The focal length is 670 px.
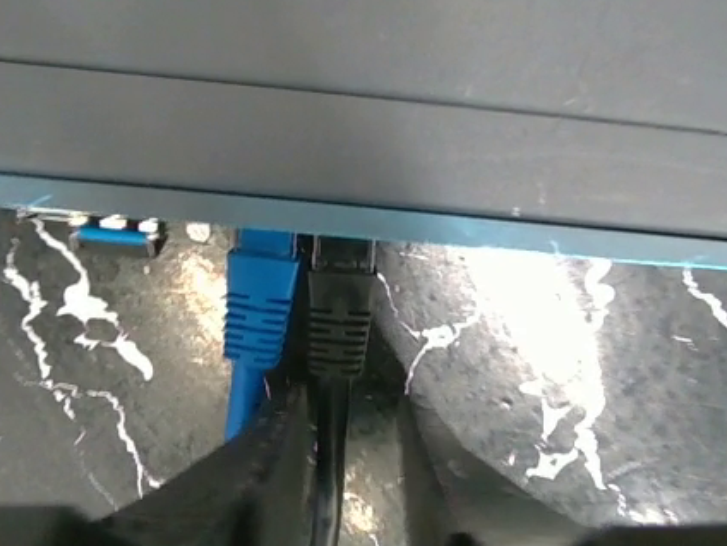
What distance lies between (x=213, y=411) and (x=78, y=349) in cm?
3.3

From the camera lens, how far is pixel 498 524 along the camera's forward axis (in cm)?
7.3

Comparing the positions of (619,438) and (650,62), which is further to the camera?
(619,438)

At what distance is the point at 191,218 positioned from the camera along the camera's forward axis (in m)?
0.101

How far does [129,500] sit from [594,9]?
0.141m

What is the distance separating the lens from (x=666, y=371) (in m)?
0.154

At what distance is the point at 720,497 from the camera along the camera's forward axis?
16.2cm

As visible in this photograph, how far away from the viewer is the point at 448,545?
2.72 inches

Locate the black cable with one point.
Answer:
(321,495)

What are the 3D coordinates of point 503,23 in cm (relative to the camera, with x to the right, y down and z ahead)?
(2.0, -3.5, 9.7)

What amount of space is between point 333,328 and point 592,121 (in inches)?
2.56

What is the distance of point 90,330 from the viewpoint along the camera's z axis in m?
0.148

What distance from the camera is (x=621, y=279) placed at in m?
0.150

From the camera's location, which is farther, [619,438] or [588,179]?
[619,438]

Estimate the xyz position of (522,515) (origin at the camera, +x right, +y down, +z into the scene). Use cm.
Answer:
(1.9, 2.9, 7.7)

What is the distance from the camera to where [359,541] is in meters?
0.161

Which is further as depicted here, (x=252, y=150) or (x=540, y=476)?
(x=540, y=476)
